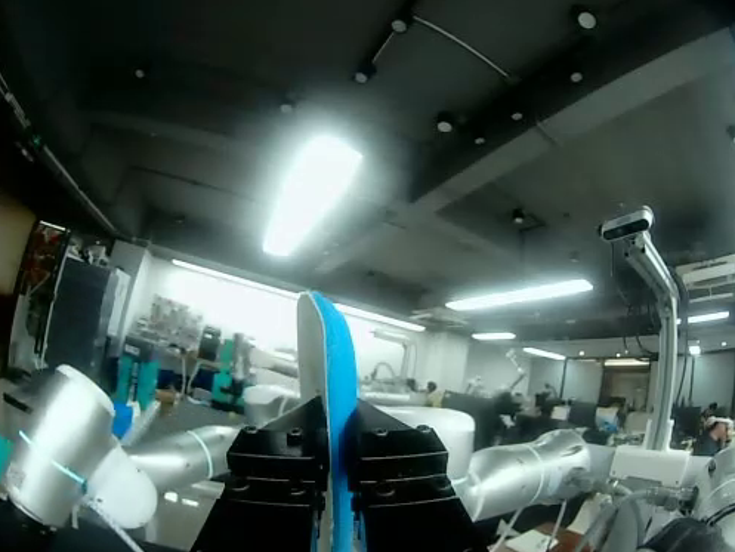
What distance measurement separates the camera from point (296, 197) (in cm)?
264.4

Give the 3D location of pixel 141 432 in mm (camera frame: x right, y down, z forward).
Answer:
(-1113, 776, 1100)

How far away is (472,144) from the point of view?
2225 millimetres

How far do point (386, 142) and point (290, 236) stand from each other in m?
1.534

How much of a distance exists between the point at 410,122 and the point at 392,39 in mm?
814

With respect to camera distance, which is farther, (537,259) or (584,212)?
(537,259)

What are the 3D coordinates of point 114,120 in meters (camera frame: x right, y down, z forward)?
(-2.452, -1.614, 2.038)

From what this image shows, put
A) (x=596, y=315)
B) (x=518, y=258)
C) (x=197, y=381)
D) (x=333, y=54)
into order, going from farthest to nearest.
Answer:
(x=596, y=315), (x=197, y=381), (x=518, y=258), (x=333, y=54)

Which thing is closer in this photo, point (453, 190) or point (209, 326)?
point (453, 190)

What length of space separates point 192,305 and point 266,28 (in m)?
5.226

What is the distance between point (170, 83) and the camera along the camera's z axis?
6.864 feet

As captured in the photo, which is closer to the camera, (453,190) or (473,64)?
(473,64)

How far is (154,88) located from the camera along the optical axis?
6.968ft

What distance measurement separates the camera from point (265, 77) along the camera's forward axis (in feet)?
6.956

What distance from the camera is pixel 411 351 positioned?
6201mm

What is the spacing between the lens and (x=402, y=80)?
201.6 cm

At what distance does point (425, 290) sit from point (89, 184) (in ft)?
22.140

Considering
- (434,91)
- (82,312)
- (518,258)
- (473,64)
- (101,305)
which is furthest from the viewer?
(518,258)

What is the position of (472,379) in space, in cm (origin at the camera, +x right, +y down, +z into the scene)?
(227.1, 217.0, 613.8)

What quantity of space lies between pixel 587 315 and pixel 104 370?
7.444 m

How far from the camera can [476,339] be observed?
6.411 meters

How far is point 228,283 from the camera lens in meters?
5.786

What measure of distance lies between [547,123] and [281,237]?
3003 millimetres
